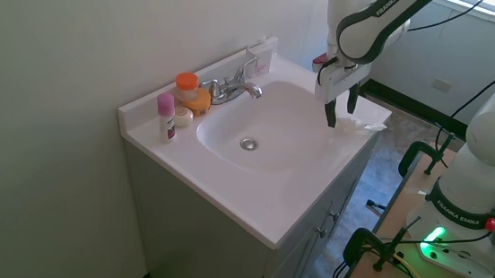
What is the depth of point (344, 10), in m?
0.758
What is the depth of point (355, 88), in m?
0.939
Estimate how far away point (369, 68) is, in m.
0.935
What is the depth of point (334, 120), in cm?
92.2
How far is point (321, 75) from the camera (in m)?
0.816
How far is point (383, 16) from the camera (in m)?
0.636
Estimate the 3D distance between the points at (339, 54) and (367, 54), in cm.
14.1
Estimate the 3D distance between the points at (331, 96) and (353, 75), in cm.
9.6
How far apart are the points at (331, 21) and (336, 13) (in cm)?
2.5
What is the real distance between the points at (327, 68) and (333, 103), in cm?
10.0
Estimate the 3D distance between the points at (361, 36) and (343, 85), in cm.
21.6
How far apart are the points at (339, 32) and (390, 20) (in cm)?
10.6
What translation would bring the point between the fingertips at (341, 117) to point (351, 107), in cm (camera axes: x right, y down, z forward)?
3.0, -3.1, 1.0
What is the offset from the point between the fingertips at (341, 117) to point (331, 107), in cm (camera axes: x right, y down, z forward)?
-4.1, -2.2, -7.4
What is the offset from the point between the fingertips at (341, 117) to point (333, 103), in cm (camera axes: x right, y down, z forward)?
-3.9, -3.0, -8.3
